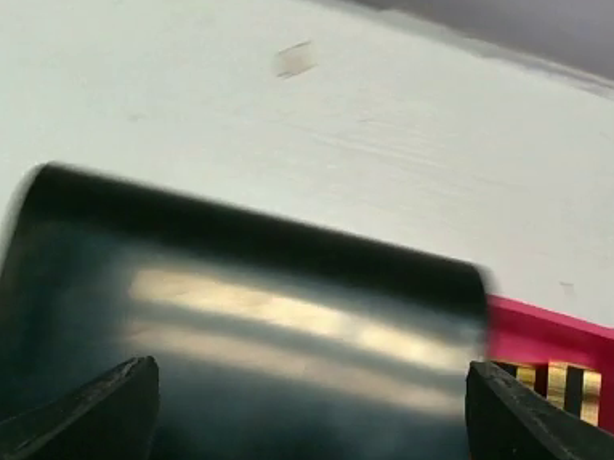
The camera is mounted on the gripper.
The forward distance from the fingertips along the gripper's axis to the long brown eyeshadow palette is 0.080 m.
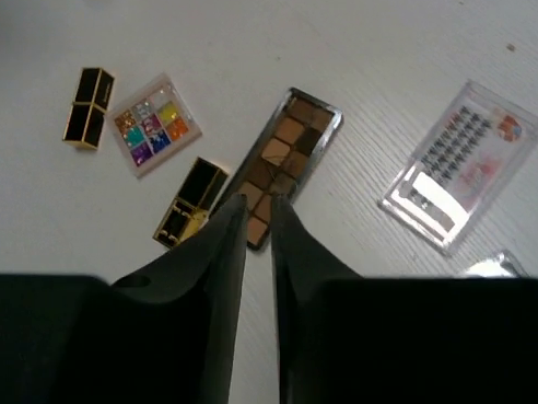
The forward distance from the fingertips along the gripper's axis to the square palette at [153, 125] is 0.182 m.
